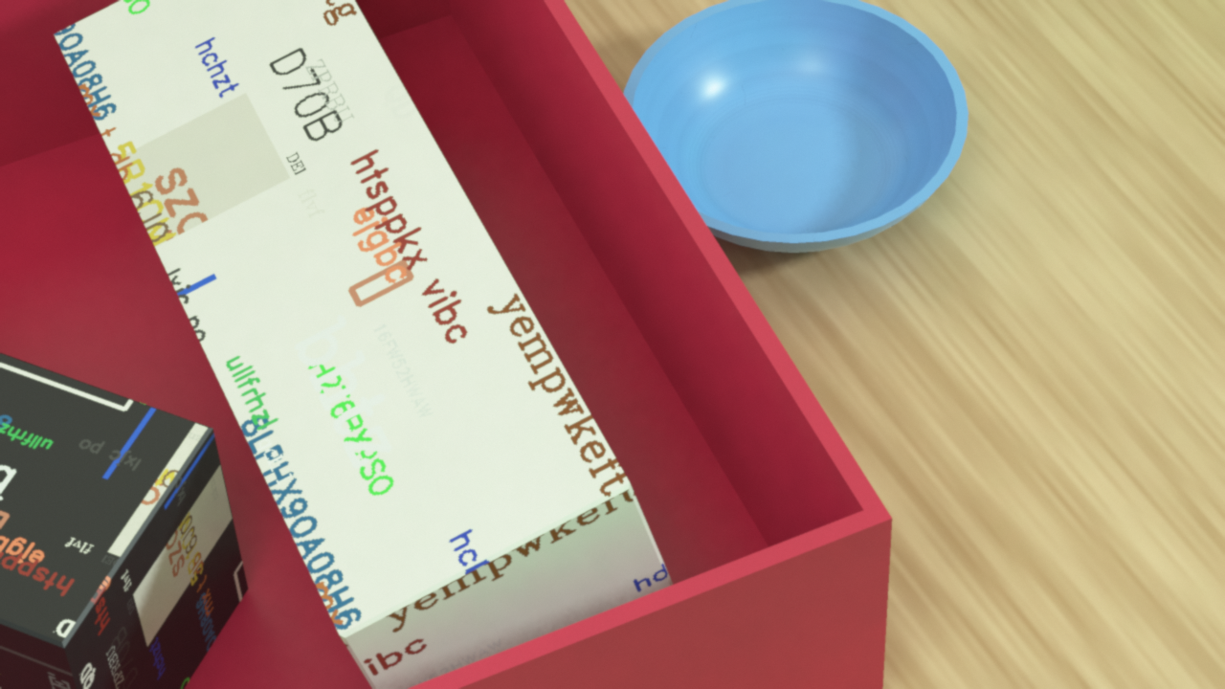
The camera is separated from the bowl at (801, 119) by 84.6 cm.
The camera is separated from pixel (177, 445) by 70.1 cm.
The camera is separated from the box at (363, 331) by 70.8 cm.
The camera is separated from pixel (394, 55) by 86.9 cm.
